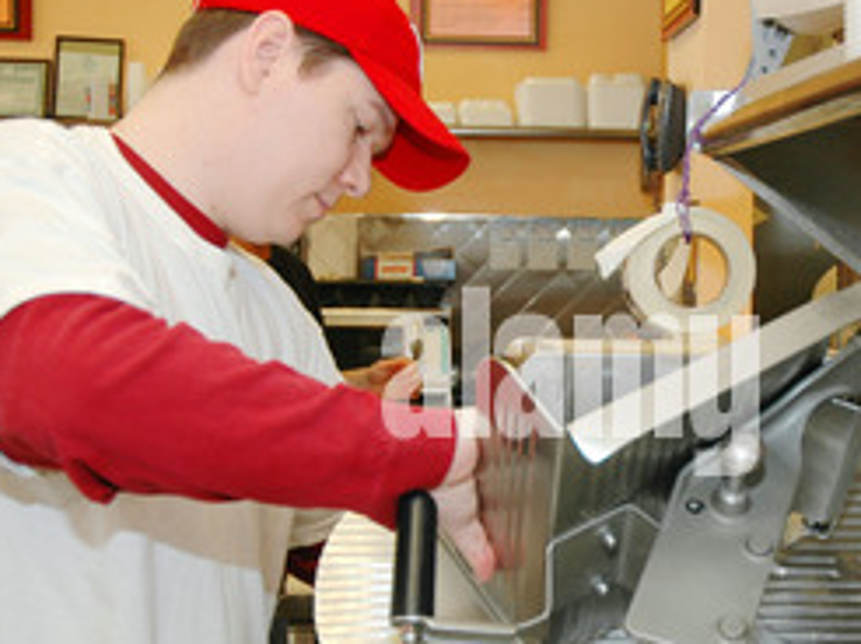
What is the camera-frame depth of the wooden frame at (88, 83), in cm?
491.8
